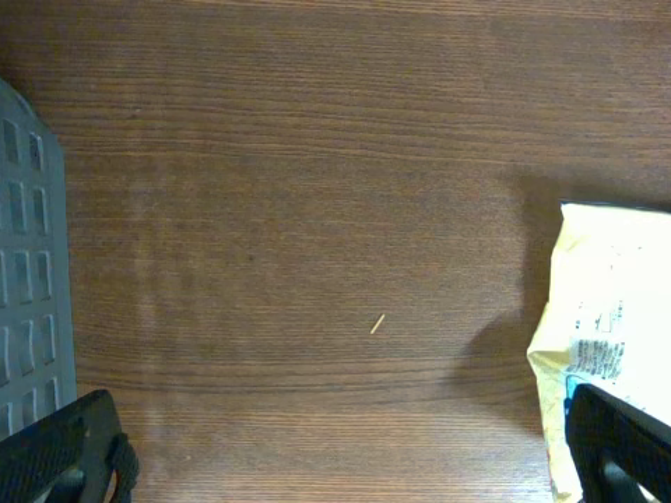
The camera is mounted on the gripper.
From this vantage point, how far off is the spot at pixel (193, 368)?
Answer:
0.315 m
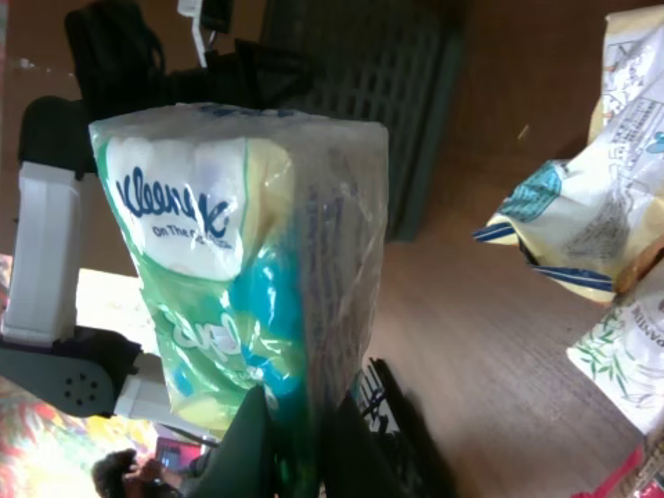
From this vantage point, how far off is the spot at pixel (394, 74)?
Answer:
0.628 m
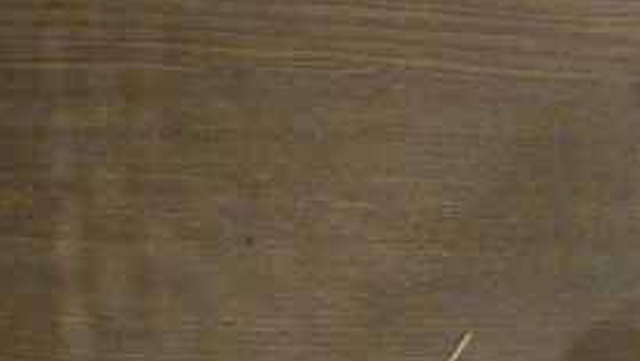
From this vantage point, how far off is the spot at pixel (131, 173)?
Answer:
0.328 m
